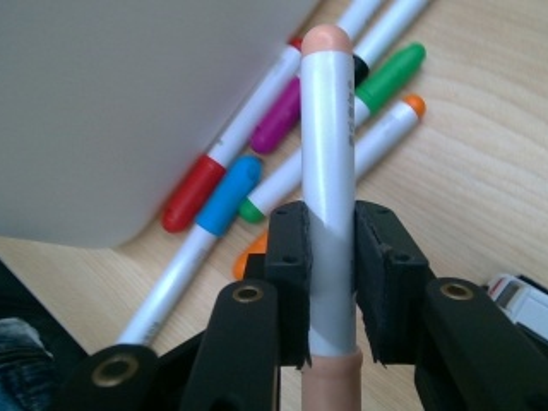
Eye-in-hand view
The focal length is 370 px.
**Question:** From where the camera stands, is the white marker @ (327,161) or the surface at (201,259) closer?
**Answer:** That would be the white marker @ (327,161).

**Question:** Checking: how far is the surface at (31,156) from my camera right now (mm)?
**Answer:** That's 134 mm.

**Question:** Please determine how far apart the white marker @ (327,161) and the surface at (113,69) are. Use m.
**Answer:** ~0.091 m

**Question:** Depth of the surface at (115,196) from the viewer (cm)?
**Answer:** Depth: 17.9 cm.

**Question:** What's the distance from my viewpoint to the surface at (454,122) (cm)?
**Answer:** 19.5 cm or so.

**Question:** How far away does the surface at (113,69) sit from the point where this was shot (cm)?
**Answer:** Looks like 13.7 cm.

